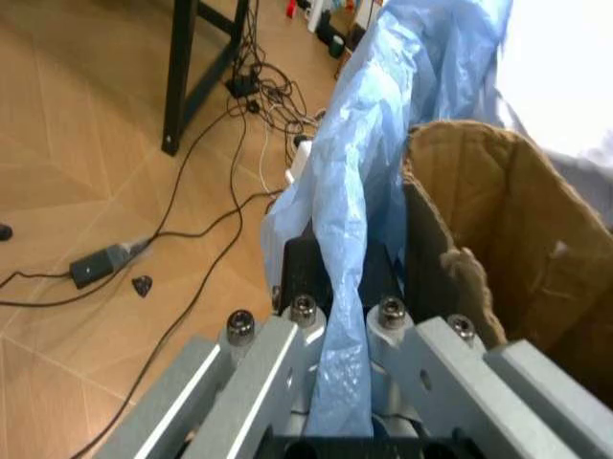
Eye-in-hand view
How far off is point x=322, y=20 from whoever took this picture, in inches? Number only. 89.2
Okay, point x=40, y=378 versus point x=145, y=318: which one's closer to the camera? point x=40, y=378
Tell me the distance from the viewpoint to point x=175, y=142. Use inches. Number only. 46.6
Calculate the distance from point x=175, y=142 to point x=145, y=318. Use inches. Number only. 21.0
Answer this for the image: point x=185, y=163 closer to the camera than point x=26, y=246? no
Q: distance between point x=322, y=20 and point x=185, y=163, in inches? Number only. 60.4
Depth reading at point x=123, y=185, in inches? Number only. 42.3
